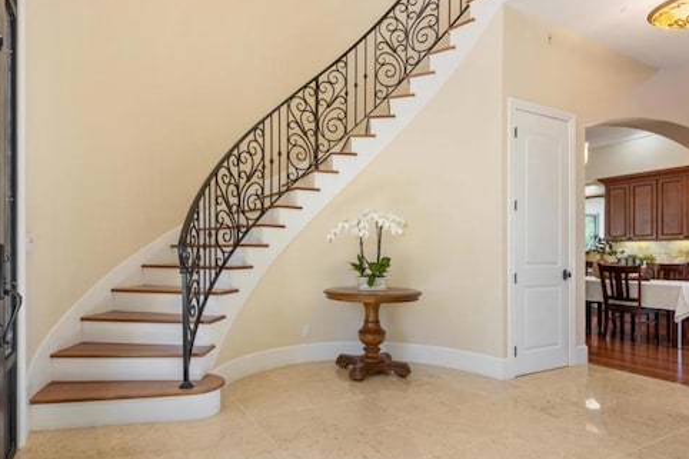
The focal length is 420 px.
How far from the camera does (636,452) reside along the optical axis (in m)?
2.55

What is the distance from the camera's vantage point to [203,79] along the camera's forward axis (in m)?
4.77

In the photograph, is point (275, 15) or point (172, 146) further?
point (275, 15)

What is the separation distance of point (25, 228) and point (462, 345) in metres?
3.74

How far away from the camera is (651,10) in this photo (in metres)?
4.19

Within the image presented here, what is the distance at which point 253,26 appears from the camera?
205 inches

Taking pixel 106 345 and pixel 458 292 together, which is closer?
pixel 106 345

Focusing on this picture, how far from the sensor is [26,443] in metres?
2.33

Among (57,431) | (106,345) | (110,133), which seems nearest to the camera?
(57,431)

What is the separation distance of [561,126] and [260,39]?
11.6ft

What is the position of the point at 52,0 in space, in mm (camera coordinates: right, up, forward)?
(-2235, 1738, 3147)

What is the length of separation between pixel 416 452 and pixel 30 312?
2644 millimetres

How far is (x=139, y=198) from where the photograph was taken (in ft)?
13.4

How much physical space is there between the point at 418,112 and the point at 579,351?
117 inches

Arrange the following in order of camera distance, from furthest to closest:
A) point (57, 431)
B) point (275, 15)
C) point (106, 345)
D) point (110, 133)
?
point (275, 15) > point (110, 133) > point (106, 345) > point (57, 431)

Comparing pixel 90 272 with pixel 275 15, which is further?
pixel 275 15

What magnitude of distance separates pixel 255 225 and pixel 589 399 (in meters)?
3.12

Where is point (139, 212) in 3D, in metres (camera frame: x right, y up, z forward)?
(-2.06, 0.17, 4.09)

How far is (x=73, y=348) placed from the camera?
10.00 feet

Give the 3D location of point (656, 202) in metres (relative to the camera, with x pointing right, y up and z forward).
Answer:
(5.82, 0.48, 8.48)

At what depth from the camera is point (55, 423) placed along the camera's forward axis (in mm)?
2543

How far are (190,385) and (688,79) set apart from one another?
268 inches

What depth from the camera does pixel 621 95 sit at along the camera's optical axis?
16.8ft
